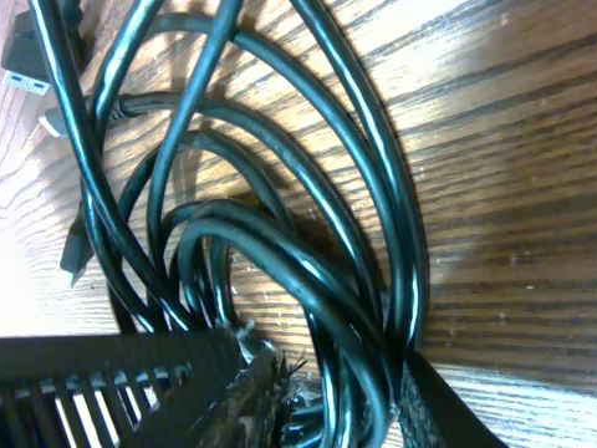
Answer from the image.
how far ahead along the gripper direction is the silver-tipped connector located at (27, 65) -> Around 0.072 metres forward.
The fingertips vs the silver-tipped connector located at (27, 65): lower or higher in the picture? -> In the picture, the fingertips appear lower than the silver-tipped connector located at (27, 65).
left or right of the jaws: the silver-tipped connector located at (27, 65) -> Left.
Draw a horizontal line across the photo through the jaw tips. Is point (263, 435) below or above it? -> Point (263, 435) appears below the jaw tips in the photo.
